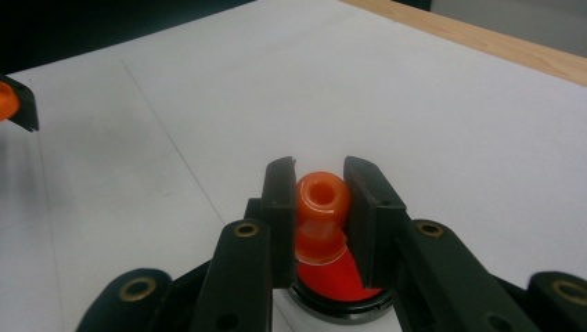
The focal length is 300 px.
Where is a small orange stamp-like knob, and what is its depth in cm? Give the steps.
Position in the image: (323, 197)
Opposite edges: (323, 172), (323, 263)
Apparent span = 263 - 172 = 91 px
Real span ≈ 3.0 cm
Depth = focal length × real span / apparent span = 300 × 3.0 / 91 = 9.9 cm
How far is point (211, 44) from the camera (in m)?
0.354
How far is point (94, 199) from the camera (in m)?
0.204
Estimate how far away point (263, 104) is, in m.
0.265
